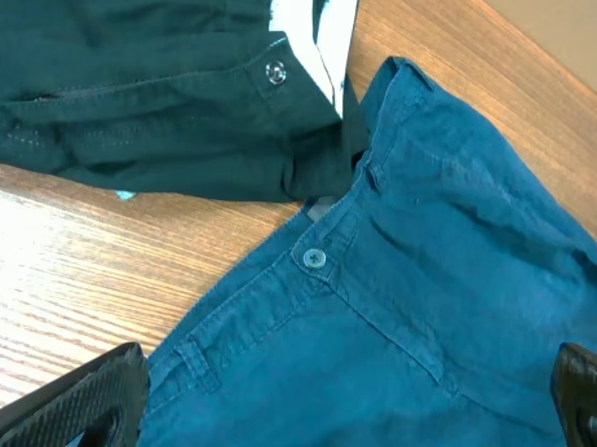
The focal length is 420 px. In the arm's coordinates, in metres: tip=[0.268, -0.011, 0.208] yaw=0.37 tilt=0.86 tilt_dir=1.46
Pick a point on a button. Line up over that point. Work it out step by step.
Button: pixel (314, 257)
Where the gripper would land: (195, 344)
Error right in the image ≈ 0.085 m
Error up in the image ≈ 0.068 m
Image right, in the arm's axes = (cos(yaw), sin(yaw)) = (cos(0.37), sin(0.37)) = (0.932, 0.362)
Image up, in the arm's axes = (-sin(yaw), cos(yaw)) = (-0.362, 0.932)
Move = error right × image right + error up × image up = 0.085 × (0.932, 0.362) + 0.068 × (-0.362, 0.932) = (0.055, 0.094) m
Goal = tip + move = (0.268, -0.011) + (0.055, 0.094) = (0.323, 0.083) m
Distance to move = √(0.055² + 0.094²) = 0.109 m
Already lined up (within 0.02 m)? 0.109 ≥ 0.02, so no
